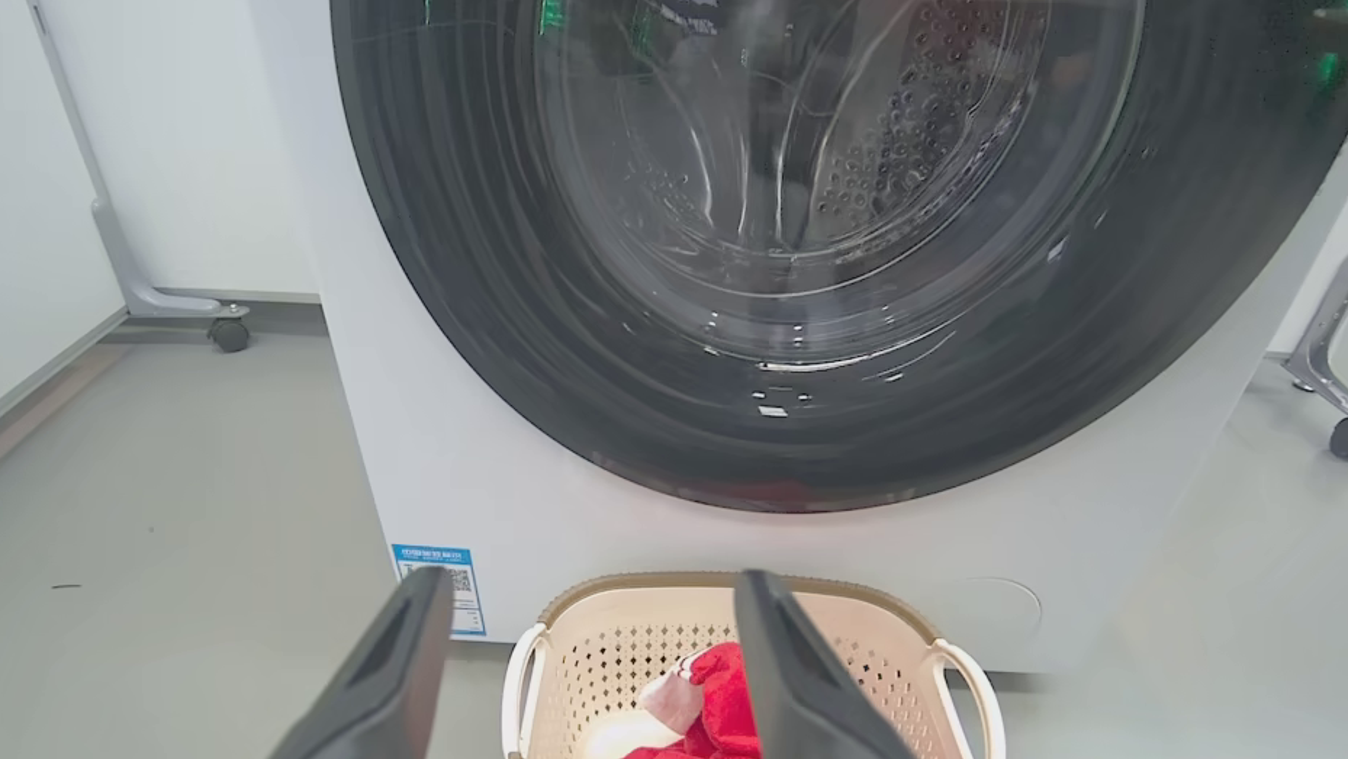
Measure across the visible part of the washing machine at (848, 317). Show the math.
Real size ~ 55.4 cm
Endpoints: (327, 317), (1279, 317)
Size in the image = 1279 - 327 = 952 px
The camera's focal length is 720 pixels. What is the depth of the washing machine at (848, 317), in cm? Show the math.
Distance from the camera = focal length * real size / size in the image = 720 * 55.4 / 952 = 41.9 cm
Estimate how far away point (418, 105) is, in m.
0.350
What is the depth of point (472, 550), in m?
0.557
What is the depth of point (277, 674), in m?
0.621
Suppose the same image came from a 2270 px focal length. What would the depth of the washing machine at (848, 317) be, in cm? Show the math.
Distance from the camera = focal length * real size / size in the image = 2270 * 55.4 / 952 = 132.1 cm
